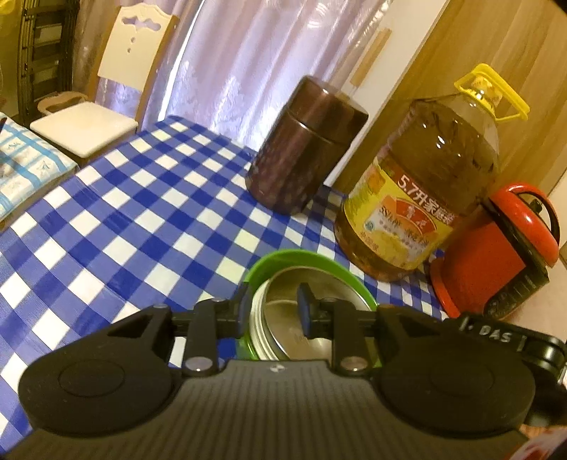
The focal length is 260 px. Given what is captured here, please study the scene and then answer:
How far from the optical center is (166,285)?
0.773 ft

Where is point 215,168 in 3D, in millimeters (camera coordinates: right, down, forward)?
(-97, -89, 410)

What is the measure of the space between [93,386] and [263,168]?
1.174ft

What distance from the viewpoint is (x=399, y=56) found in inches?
16.95

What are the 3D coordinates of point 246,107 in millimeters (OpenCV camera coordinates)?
(-154, -600, 1263)

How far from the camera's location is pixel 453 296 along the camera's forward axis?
15.83 inches

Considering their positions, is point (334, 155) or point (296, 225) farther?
point (296, 225)

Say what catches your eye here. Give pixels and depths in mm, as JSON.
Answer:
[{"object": "oil jug", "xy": [418, 198], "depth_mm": 296}, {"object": "blue-checked table", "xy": [142, 219], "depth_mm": 273}, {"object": "green bowl", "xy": [284, 257], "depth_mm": 227}]

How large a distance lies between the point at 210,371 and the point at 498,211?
19.27 inches

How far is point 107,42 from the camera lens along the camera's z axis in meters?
0.824

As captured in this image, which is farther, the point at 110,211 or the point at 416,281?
the point at 416,281

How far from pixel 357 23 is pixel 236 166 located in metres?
1.062

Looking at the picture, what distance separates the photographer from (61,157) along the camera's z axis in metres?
0.605

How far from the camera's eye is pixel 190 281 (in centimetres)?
25.2

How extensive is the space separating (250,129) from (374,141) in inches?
39.86

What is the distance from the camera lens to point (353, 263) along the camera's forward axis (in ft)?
1.281

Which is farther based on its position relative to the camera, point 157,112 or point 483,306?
point 157,112

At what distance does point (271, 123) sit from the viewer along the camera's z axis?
4.278 feet
